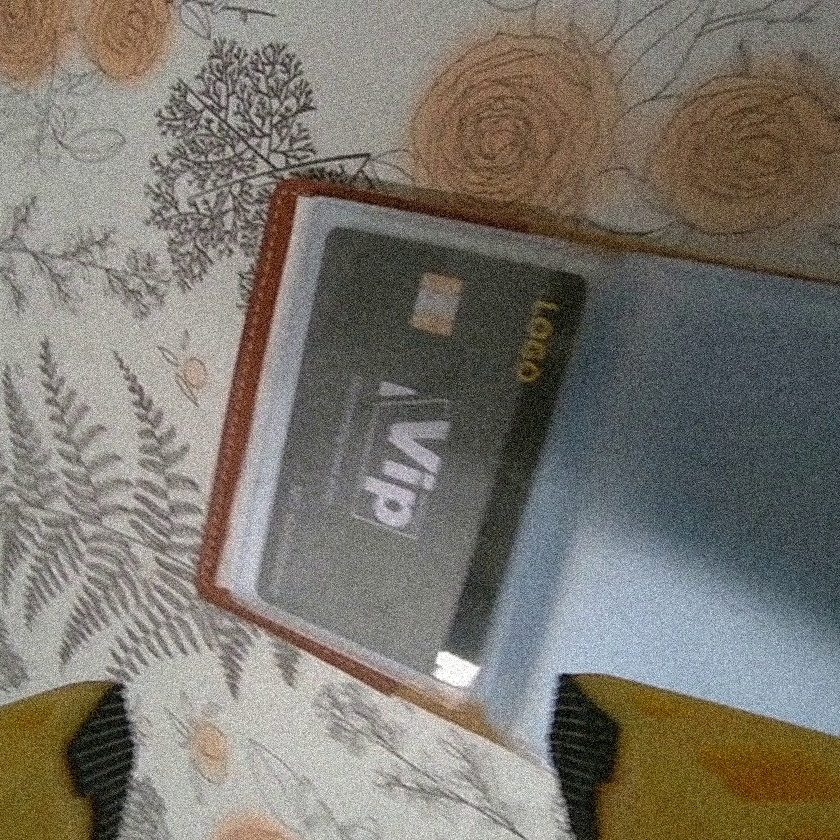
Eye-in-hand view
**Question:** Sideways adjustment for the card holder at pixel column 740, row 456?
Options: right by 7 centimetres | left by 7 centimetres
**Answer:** right by 7 centimetres

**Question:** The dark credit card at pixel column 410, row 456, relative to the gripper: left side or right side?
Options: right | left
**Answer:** right

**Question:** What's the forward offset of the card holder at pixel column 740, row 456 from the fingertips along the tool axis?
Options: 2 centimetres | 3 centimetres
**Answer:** 3 centimetres

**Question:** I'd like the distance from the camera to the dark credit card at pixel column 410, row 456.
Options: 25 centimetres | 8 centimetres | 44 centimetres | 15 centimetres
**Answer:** 15 centimetres

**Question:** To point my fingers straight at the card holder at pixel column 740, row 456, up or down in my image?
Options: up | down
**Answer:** up

